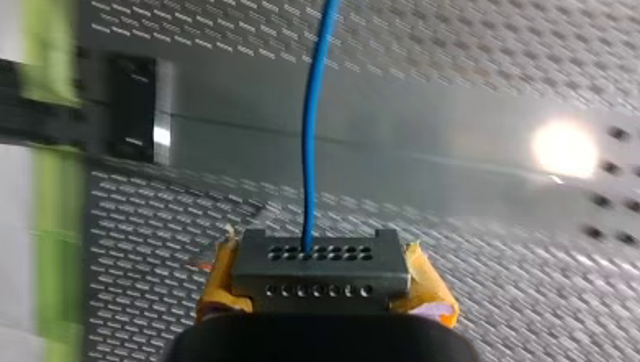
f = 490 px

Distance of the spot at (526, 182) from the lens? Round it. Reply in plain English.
I'd say 46 cm.
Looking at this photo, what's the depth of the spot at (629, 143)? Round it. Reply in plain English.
44 cm or so.
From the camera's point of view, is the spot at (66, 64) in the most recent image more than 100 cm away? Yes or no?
no
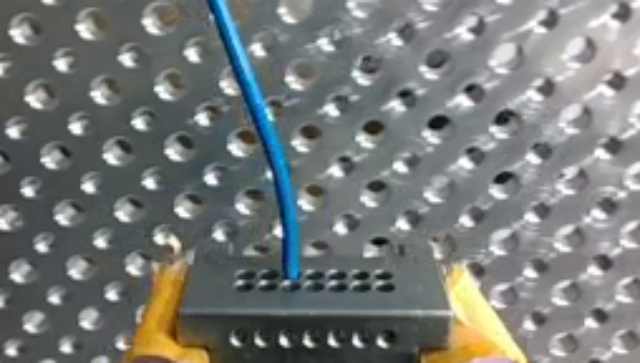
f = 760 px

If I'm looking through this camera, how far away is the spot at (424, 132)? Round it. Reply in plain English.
Estimated at 23 cm.
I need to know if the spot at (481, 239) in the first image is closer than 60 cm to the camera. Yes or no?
yes
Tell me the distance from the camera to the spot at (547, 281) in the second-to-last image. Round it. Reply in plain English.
I'd estimate 47 cm.
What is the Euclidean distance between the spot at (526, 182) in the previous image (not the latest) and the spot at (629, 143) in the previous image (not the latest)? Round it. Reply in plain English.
Best guess: 9 cm.
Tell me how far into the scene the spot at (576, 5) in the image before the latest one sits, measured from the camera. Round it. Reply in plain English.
It's roughly 43 cm from the lens.
